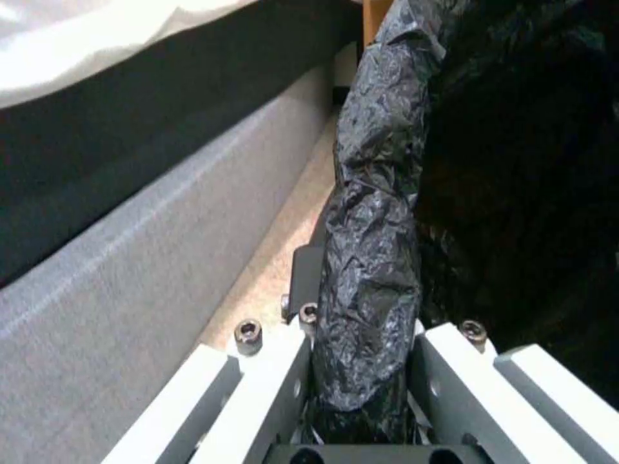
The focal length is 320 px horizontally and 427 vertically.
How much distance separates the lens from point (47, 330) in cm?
28.4

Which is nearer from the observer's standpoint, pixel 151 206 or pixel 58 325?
pixel 58 325

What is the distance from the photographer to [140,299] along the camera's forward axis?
0.36 m

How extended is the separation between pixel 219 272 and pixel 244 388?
43.6 centimetres

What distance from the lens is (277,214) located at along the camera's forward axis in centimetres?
66.5

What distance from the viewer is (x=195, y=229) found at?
43.2 centimetres

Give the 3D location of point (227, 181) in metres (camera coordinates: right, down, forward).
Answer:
(-0.128, -0.060, 0.487)

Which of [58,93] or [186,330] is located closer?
[58,93]

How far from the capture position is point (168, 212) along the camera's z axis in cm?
38.6

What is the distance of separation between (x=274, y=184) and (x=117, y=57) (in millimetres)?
362

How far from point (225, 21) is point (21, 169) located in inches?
10.45

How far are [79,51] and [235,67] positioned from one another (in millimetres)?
238

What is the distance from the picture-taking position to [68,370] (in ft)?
0.99

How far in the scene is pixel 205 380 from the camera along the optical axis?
77 mm

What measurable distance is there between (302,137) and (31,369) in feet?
1.93

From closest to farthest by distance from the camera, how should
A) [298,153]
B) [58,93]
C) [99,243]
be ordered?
[58,93]
[99,243]
[298,153]

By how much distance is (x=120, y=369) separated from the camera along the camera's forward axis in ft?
1.15

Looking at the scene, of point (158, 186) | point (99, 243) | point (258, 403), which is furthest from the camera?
point (158, 186)

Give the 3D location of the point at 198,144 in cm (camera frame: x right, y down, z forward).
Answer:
(-15.7, -9.3, 44.0)

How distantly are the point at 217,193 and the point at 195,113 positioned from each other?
0.09 meters

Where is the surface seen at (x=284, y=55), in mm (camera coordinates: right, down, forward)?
(-48, -245, 579)

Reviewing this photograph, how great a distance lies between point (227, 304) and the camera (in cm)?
50.5

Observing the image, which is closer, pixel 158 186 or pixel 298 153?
pixel 158 186
